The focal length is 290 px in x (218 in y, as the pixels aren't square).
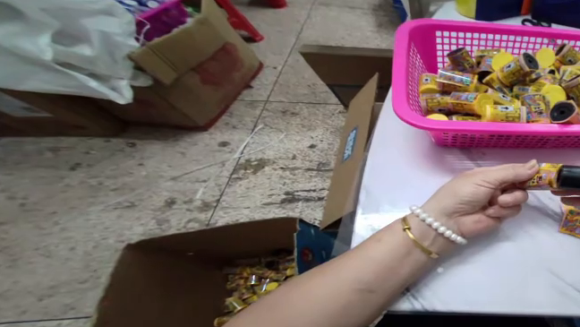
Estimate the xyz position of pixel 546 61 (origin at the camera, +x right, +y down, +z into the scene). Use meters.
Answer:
(0.305, -0.208, 0.328)

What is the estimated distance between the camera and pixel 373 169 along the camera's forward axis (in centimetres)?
38.1

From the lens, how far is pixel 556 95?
248 millimetres

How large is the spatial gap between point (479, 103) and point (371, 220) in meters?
0.210

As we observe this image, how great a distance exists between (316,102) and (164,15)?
1.651ft

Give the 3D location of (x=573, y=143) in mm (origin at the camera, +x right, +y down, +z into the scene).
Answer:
(311, -49, 270)

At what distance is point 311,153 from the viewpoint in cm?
139.5

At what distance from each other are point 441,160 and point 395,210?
0.105 metres

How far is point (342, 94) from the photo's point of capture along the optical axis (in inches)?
44.87

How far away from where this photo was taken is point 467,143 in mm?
330

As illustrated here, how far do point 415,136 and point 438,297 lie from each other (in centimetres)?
26.7

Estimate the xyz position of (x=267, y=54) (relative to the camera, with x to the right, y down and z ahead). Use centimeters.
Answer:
(-8.9, -70.4, 190.4)

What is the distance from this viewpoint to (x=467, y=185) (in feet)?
0.742

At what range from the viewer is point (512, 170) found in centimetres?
21.4

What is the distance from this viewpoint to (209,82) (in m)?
1.535

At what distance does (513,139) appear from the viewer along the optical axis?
29.3 cm
